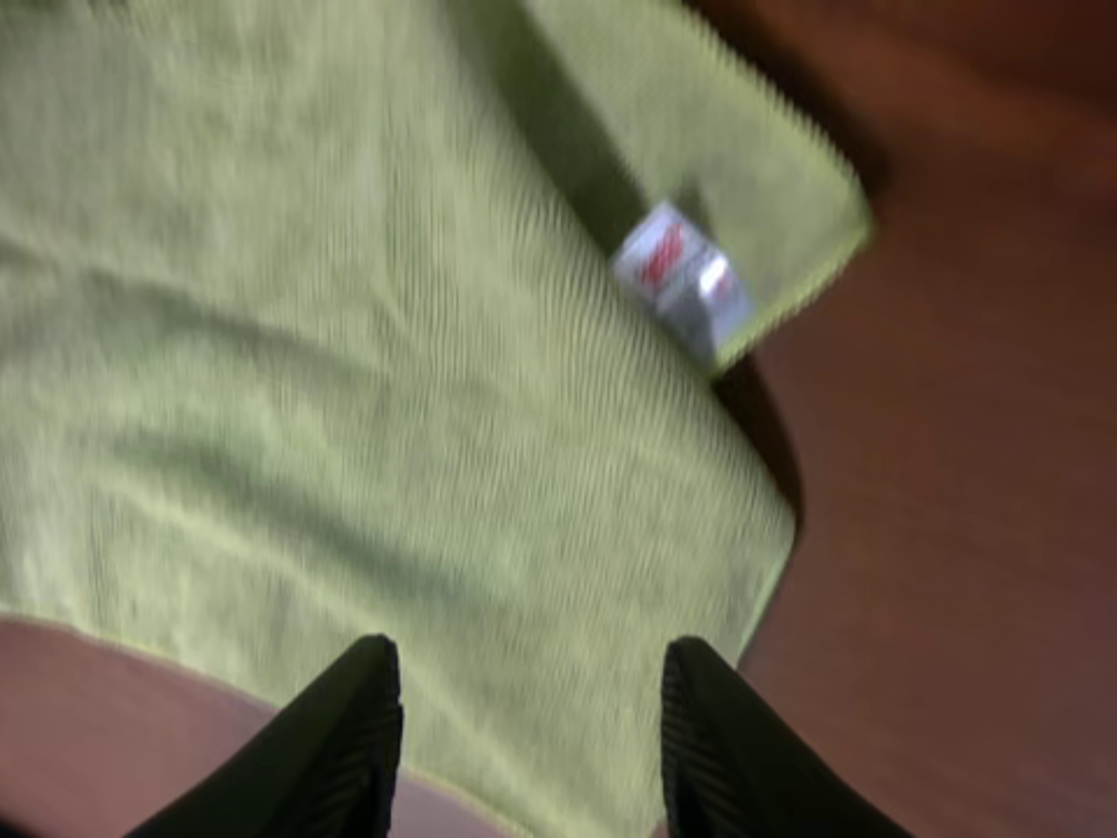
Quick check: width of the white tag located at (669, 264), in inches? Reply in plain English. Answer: Looks like 0.9 inches.
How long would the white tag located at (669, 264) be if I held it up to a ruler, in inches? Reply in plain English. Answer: Looks like 1.4 inches.
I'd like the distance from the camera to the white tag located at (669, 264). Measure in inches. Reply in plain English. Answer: The white tag located at (669, 264) sits about 7.6 inches away.
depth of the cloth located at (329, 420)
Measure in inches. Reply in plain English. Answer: Estimated at 9.4 inches.
